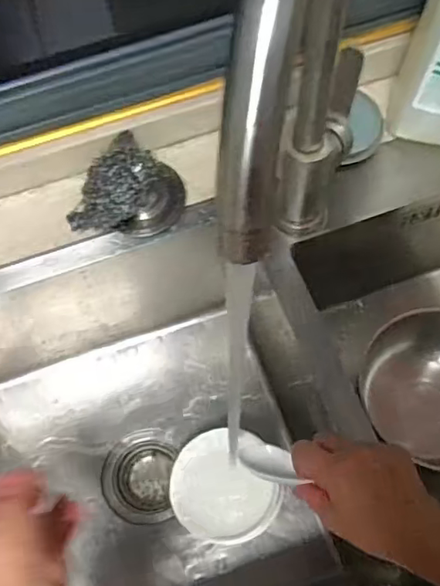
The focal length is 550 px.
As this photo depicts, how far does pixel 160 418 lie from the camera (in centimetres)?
66.2

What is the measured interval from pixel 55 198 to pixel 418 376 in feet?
1.488

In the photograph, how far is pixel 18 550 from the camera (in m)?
0.322

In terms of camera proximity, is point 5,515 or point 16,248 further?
point 16,248

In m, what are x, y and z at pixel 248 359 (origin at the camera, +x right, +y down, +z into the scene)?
(0.036, 0.084, 0.684)

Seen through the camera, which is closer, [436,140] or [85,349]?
[436,140]

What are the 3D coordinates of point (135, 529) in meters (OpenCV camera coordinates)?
(-0.098, 0.274, 0.607)

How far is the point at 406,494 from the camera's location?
0.365 metres

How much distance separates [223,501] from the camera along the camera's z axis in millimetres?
547

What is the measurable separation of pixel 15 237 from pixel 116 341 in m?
0.200

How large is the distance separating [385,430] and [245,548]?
0.219 m

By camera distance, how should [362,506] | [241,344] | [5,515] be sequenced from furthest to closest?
[241,344] → [362,506] → [5,515]

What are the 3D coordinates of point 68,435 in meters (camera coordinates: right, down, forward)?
(-0.183, 0.172, 0.646)

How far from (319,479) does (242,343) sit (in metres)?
0.312

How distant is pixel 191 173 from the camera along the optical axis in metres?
0.575

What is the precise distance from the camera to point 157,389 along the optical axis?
2.220ft

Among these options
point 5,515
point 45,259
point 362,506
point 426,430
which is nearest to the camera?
point 5,515

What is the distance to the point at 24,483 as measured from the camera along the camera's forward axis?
0.401m

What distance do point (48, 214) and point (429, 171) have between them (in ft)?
1.299

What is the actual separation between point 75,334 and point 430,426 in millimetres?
441

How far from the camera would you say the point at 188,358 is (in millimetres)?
693

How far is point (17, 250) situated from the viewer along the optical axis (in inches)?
21.94
